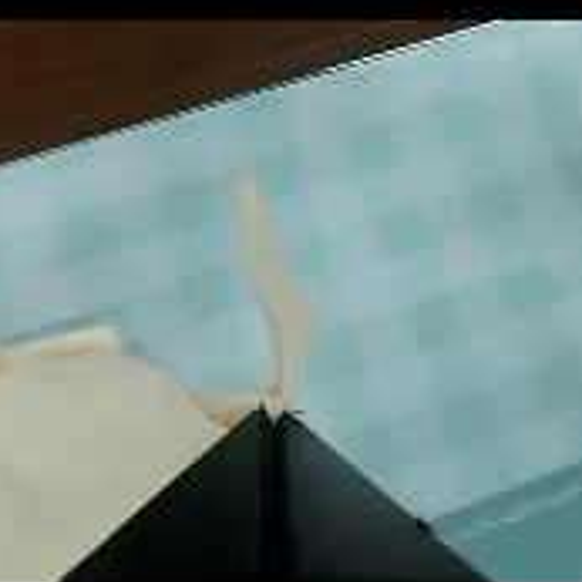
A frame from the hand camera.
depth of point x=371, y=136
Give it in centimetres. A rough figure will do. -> 65 centimetres
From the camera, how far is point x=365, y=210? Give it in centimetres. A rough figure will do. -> 64 centimetres
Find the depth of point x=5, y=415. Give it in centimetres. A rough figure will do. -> 57 centimetres
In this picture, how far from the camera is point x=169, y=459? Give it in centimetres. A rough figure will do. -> 57 centimetres
